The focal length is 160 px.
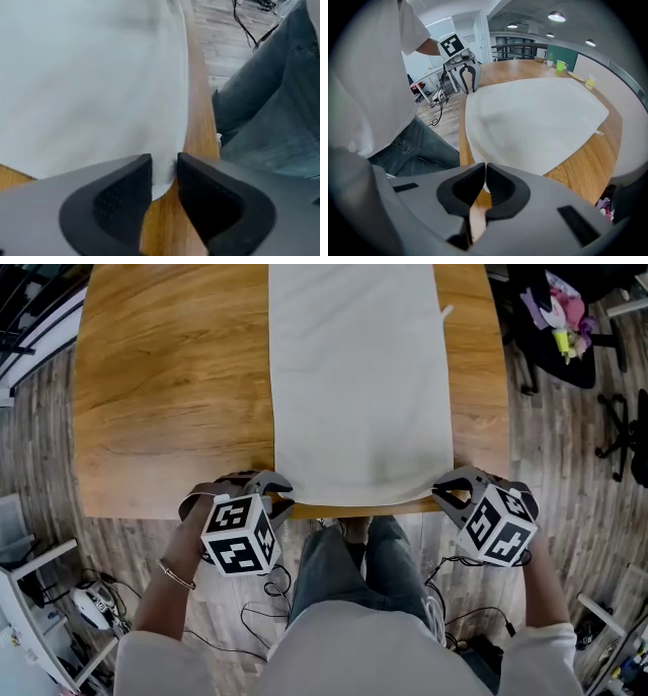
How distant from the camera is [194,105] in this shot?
144mm

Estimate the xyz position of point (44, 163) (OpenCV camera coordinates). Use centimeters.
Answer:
(-8.6, 3.1, 11.0)

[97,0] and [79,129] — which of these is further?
[97,0]

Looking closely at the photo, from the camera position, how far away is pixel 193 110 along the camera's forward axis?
0.142 metres

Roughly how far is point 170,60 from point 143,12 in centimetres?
9.9

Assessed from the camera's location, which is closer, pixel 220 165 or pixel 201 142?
pixel 220 165

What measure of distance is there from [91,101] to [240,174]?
12.2 cm

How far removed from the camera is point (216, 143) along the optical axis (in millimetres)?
136

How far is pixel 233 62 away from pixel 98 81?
1369 millimetres

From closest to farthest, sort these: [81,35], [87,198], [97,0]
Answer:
[87,198] → [81,35] → [97,0]

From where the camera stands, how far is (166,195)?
11.8cm

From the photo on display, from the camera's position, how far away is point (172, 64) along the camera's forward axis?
0.155 metres

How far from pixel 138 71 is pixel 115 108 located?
0.145 ft

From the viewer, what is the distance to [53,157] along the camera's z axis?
0.368 ft

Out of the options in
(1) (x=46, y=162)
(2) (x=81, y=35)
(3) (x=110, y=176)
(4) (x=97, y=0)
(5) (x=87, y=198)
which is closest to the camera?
(5) (x=87, y=198)

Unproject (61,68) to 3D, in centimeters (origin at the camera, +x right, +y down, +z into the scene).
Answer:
(-9.9, -5.3, 13.5)

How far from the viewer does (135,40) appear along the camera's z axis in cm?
16.0

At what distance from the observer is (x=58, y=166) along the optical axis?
4.38 inches

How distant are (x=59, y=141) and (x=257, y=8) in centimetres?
277.1

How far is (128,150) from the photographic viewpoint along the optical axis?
123 millimetres

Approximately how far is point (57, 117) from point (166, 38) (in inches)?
5.72

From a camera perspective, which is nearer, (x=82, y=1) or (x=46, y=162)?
(x=46, y=162)

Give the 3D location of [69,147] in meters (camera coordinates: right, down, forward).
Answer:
(-0.069, 0.018, 0.117)
